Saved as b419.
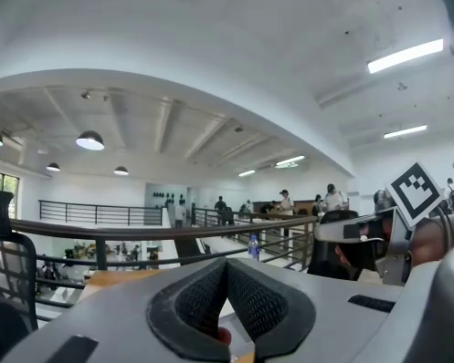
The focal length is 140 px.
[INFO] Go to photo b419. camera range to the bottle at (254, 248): 0.78 m.
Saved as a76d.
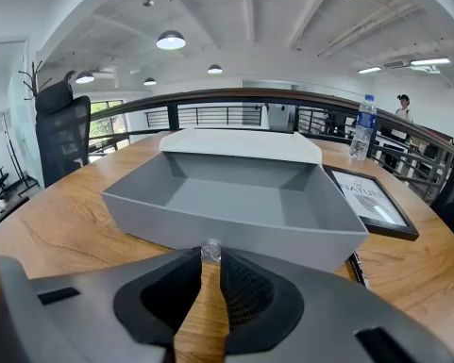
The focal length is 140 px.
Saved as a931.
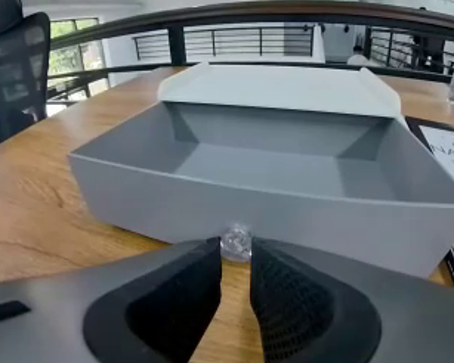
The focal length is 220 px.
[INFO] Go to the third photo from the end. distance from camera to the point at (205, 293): 0.07 m.
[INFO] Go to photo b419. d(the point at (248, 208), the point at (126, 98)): 5.85 m.
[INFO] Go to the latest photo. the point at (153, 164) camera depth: 0.21 m.
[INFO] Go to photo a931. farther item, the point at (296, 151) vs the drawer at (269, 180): The point at (296, 151).
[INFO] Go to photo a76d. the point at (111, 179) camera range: 0.26 m.
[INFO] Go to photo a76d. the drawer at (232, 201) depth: 0.20 m.
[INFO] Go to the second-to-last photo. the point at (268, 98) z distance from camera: 0.70 m.
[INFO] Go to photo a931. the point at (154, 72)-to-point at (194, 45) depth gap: 5.00 m.
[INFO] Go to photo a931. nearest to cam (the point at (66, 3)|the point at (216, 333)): The point at (216, 333).
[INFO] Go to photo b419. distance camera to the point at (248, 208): 6.05 m.
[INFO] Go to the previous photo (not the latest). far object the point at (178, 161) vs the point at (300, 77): The point at (300, 77).
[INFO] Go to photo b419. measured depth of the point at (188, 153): 5.89 m.
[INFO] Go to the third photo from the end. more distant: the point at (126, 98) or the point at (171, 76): The point at (126, 98).
